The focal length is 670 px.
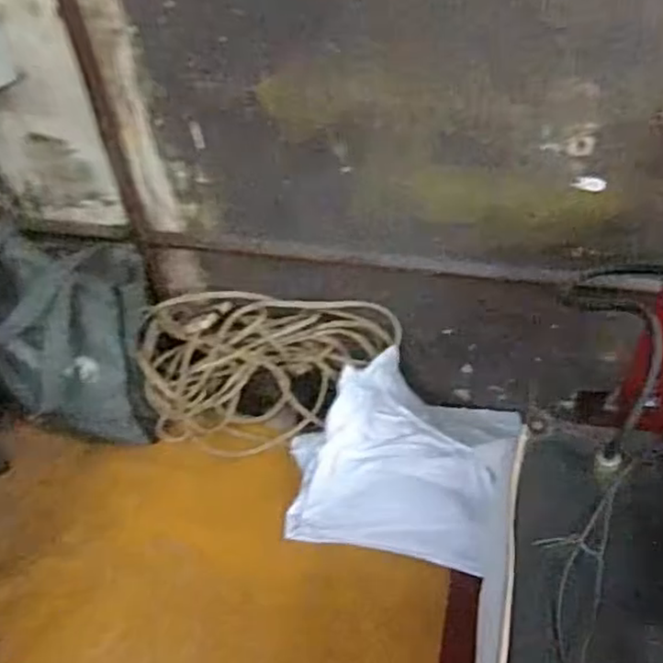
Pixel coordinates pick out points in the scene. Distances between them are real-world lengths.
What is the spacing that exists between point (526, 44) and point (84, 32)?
0.461m

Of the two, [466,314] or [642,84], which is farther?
[466,314]

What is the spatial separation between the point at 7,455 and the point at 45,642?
0.983 feet

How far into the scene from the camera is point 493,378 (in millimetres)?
985

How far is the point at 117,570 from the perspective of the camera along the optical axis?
84.7cm

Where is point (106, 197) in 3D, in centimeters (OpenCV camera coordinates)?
(-27.9, -15.3, 93.6)

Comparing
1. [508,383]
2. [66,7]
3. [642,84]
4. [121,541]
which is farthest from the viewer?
[508,383]

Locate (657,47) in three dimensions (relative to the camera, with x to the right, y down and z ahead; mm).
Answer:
(322, -265, 689)

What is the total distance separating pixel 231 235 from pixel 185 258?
0.079 metres

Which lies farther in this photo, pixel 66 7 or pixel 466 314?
pixel 466 314

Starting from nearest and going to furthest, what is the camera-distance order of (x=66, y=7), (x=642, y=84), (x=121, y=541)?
1. (x=642, y=84)
2. (x=66, y=7)
3. (x=121, y=541)

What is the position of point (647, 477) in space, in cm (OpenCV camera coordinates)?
(26.9, 12.5, 52.7)

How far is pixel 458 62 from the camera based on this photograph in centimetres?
73.7

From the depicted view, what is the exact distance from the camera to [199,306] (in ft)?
3.226

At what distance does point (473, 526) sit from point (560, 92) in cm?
49.2

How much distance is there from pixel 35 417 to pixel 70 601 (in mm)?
303

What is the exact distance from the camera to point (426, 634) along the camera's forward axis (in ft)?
2.355

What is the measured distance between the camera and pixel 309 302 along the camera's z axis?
3.198 feet

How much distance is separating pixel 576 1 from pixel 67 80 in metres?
0.550

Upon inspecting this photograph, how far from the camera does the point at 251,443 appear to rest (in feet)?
3.234

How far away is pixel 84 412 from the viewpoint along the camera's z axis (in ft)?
3.092

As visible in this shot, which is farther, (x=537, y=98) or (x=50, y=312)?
(x=50, y=312)

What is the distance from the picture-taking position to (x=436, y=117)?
77.5cm
